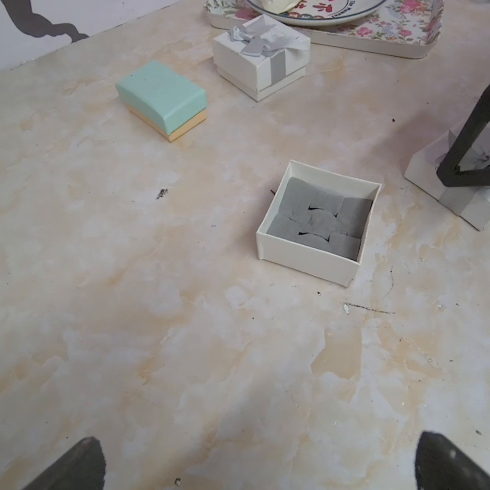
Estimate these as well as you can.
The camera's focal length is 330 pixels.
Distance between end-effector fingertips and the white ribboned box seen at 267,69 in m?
0.336
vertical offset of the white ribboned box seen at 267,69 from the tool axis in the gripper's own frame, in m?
0.109 up
